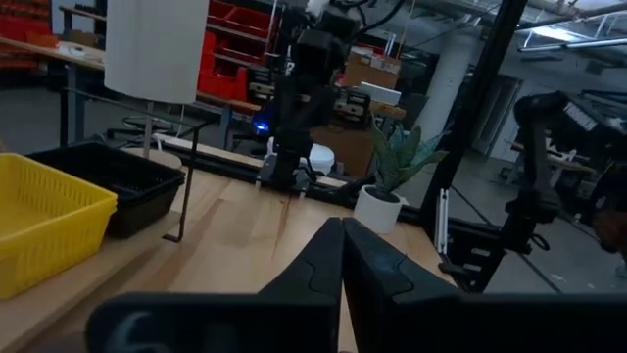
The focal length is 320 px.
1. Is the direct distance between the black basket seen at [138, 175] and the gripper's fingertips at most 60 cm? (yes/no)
yes
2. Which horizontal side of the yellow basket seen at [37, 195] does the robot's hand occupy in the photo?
right
